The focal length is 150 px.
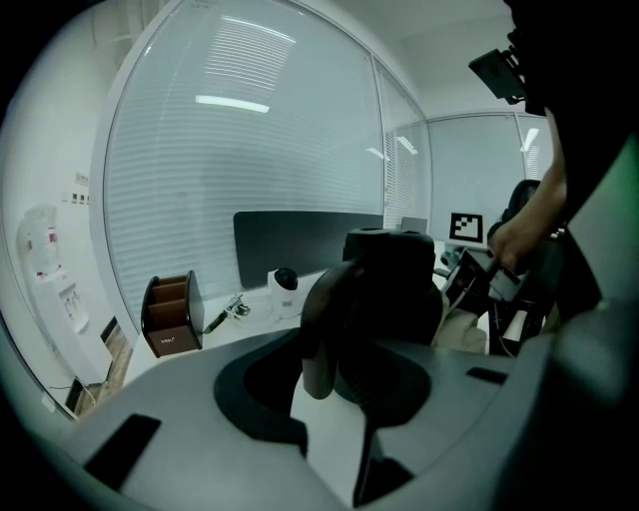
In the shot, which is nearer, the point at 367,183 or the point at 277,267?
the point at 277,267

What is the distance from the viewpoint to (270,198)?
1.586 feet

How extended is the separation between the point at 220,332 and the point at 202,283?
211mm

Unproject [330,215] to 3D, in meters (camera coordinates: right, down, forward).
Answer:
(0.048, -0.168, 0.609)

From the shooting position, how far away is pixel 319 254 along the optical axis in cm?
61.1

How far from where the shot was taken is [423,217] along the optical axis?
1532 mm

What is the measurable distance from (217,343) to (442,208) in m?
2.296

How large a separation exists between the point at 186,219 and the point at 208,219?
0.064 metres

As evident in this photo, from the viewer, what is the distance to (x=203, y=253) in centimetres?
39.0

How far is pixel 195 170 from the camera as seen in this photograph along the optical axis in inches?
12.72

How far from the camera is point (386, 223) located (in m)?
0.962

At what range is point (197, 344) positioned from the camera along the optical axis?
0.215 metres

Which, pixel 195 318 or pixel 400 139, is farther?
pixel 400 139

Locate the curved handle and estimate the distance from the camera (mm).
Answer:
(322,328), 79 mm

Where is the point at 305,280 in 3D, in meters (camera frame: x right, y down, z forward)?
(-0.054, 0.095, 0.552)

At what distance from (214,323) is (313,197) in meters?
0.539

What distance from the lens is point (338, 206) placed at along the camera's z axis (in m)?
0.677

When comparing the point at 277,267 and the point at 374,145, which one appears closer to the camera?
the point at 277,267
